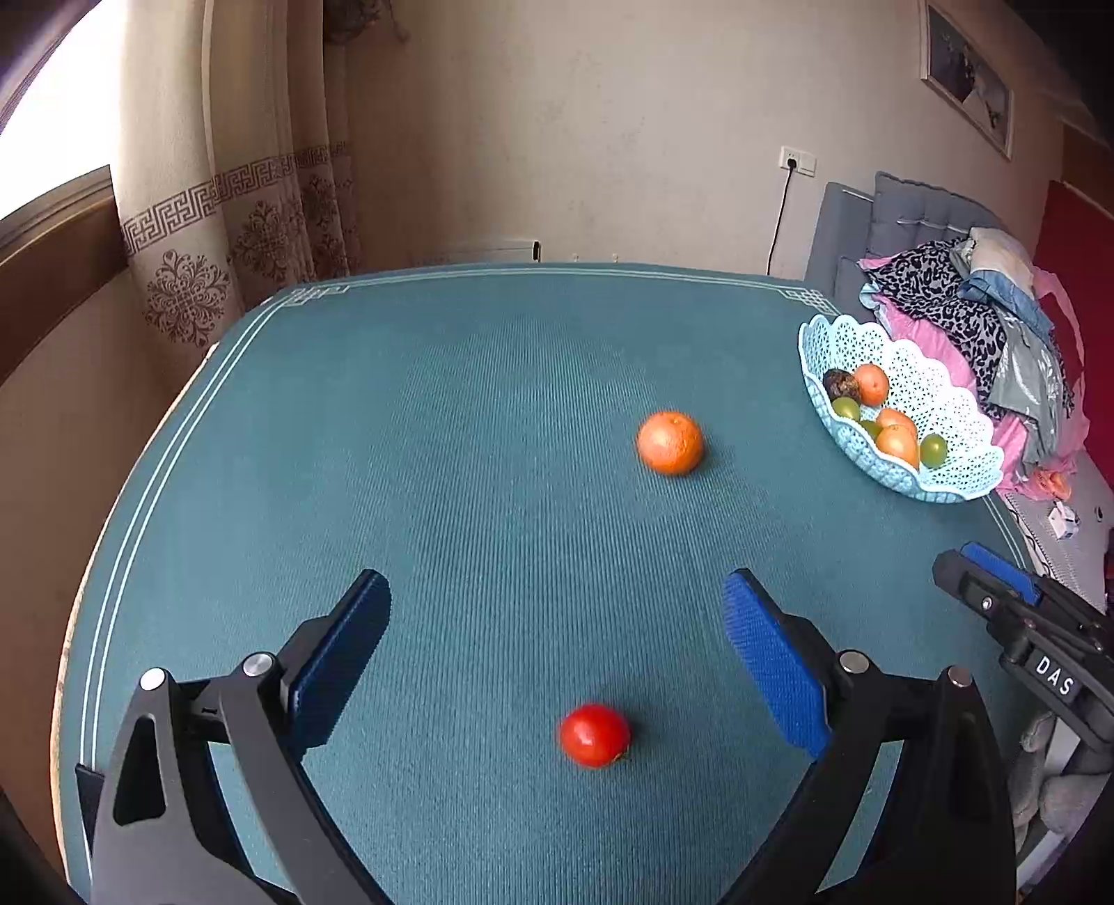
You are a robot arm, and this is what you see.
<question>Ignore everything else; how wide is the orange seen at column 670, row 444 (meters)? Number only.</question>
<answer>0.04</answer>
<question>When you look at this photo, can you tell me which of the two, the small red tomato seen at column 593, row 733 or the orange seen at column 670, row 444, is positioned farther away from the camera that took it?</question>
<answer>orange</answer>
